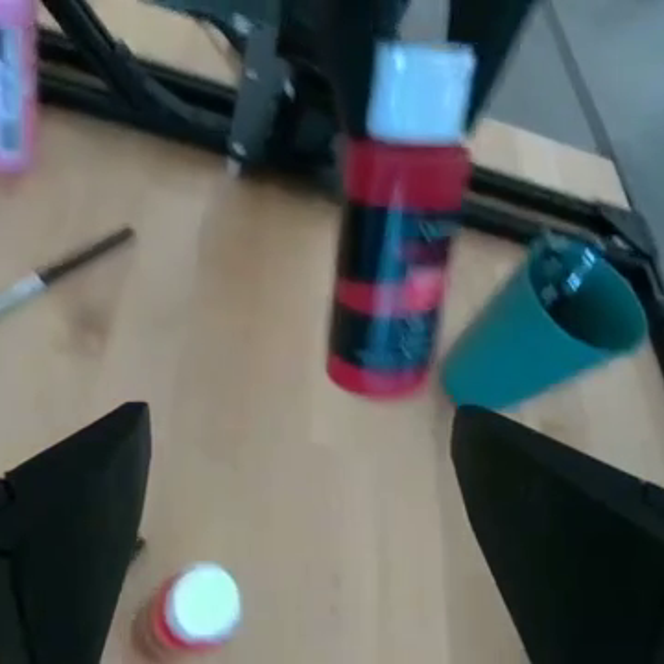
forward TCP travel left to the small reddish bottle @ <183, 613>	8 centimeters
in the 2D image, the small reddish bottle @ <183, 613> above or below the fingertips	below
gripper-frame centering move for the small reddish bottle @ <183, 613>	4 centimeters to the left / 13 centimeters down
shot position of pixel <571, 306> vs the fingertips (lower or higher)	higher
